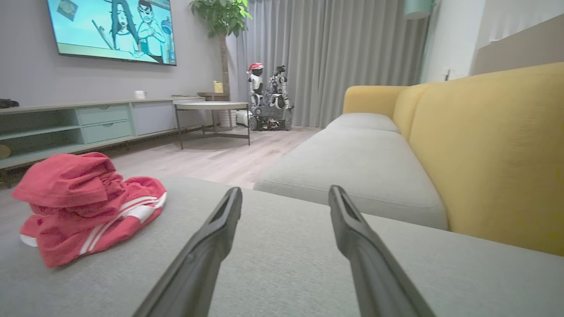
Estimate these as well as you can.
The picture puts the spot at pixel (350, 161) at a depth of 0.7 m.
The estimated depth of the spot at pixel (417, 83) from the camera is 3.1 m.
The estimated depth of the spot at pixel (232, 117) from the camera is 3.5 m.
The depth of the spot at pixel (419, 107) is 1.3 m.
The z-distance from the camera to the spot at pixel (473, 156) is 0.5 m.
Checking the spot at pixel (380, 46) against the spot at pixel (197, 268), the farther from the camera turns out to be the spot at pixel (380, 46).
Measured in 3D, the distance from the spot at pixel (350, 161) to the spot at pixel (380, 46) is 3.2 m.
